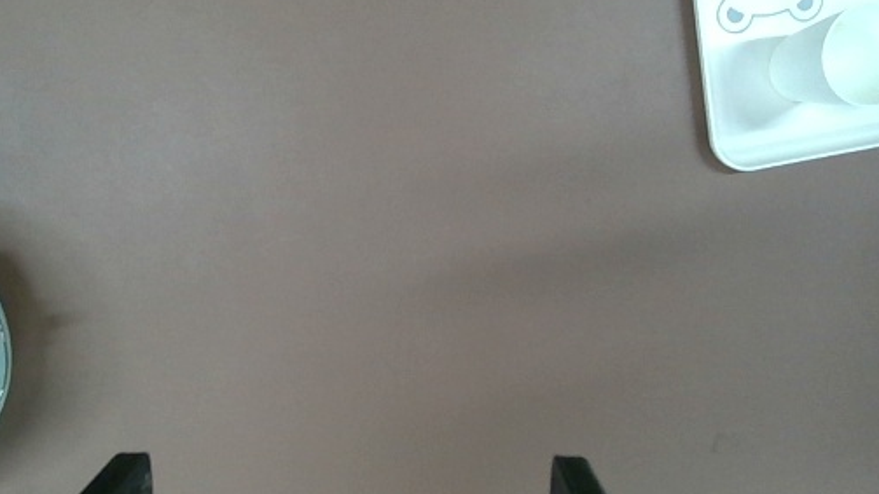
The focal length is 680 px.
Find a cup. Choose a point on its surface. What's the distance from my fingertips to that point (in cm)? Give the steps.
Where the fingertips would meet: pixel (351, 492), depth ≈ 16.4 cm
Cup: pixel (855, 58), depth ≈ 51.4 cm
Ahead = object depth - fingertip depth = 51.4 - 16.4 = 35.0 cm
Right of the fingertips ≈ 36.4 cm
Down from the fingertips ≈ -19.9 cm
Total distance = √(ahead² + right² + down²) = √(35.0² + 36.4² + (-19.9)²) = 54.3 cm
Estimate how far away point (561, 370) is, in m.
0.599
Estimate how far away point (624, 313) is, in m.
0.597
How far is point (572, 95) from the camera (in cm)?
57.0
